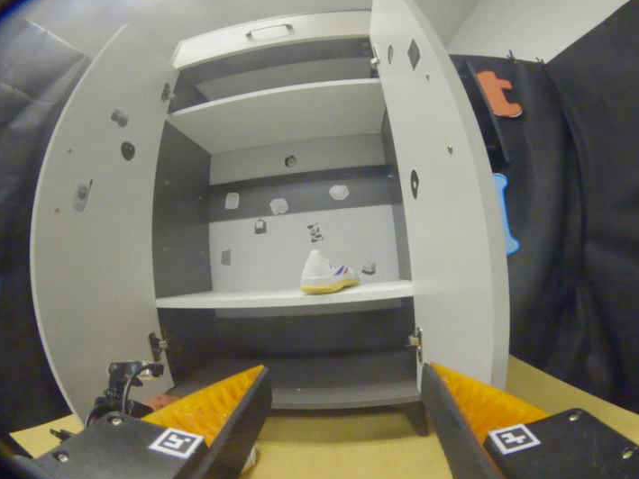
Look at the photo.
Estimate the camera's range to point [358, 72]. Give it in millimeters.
Roughly 701 millimeters from the viewpoint.

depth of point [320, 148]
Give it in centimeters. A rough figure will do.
It's about 81 centimeters away.

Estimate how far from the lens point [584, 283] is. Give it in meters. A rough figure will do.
0.76 meters from the camera.

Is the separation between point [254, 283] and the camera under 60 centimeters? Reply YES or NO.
NO.

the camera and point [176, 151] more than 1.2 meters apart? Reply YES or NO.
NO.

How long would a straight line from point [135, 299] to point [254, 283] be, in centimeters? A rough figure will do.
The distance is about 39 centimeters.

